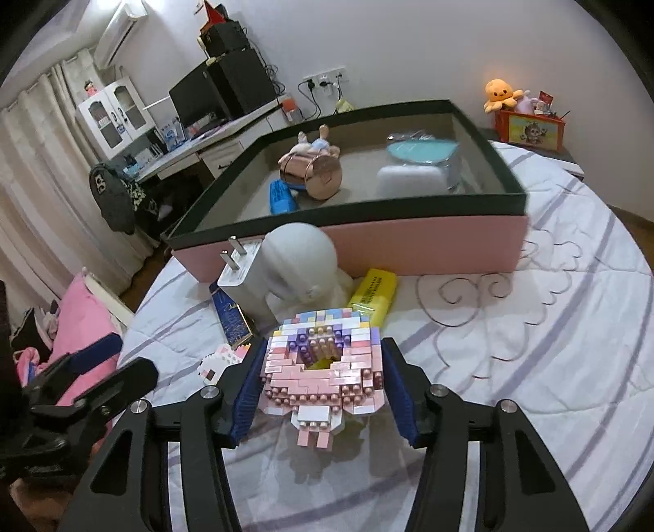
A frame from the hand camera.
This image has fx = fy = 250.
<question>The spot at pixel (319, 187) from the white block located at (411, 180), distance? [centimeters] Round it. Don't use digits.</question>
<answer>Eleven centimetres</answer>
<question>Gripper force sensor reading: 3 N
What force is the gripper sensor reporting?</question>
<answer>The gripper force sensor reports 3 N.</answer>
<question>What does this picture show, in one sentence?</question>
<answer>A black gripper with blue pads reaches around a small pastel brick-built toy, with an open box of assorted items behind it.</answer>
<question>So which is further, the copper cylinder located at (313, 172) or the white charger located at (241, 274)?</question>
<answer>The copper cylinder</answer>
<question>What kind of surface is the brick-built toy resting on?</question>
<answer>It is on a white quilted fabric with grey stripes.</answer>
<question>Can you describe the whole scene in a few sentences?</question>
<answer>Black gripper jaws with blue pads are positioned around a pastel toy made of small building bricks. Behind it are a white plug, a yellow packet and an open pink box with dark green edges holding several small items. The background shows a room with a desk, a monitor, speakers, curtains and a wall-mounted air conditioner.</answer>
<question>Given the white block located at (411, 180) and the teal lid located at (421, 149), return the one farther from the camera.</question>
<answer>The teal lid</answer>
